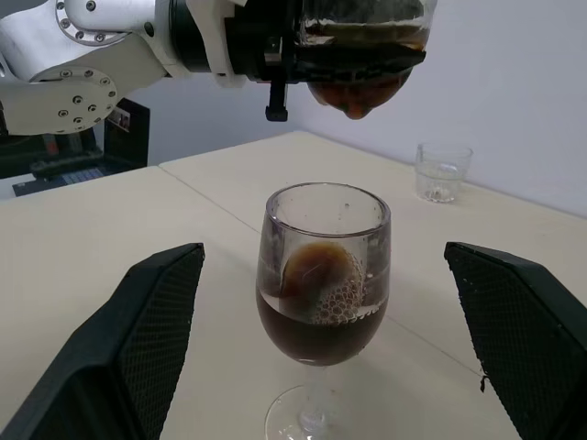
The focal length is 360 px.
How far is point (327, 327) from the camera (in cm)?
17.4
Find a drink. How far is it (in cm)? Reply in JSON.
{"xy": [323, 313], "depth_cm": 17.2}
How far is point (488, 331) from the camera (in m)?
0.083
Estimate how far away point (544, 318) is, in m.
0.065
